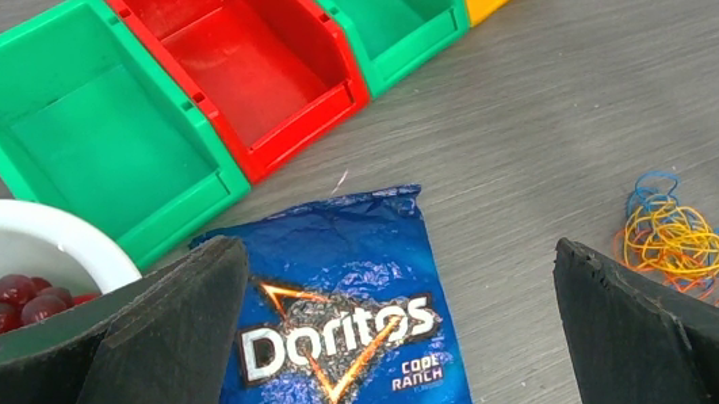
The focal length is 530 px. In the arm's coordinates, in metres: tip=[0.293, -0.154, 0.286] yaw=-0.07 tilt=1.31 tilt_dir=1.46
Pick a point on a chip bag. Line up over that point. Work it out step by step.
Chip bag: at (344, 354)
Spot straight below the gripper: (357, 356)
Error right in the image ≈ -0.009 m
Error up in the image ≈ 0.001 m
Image right, in the arm's axes = (cos(yaw), sin(yaw)) = (cos(-0.07), sin(-0.07)) = (0.998, -0.070)
Image up, in the arm's axes = (-sin(yaw), cos(yaw)) = (0.070, 0.998)
Move = error right × image right + error up × image up = -0.009 × (0.998, -0.070) + 0.001 × (0.070, 0.998) = (-0.009, 0.002) m
Goal = tip + move = (0.293, -0.154) + (-0.009, 0.002) = (0.284, -0.152) m
Length of the move = √((-0.009)² + 0.002²) = 0.009 m
Lined up to begin with (within 0.02 m)? 0.009 < 0.02, so yes
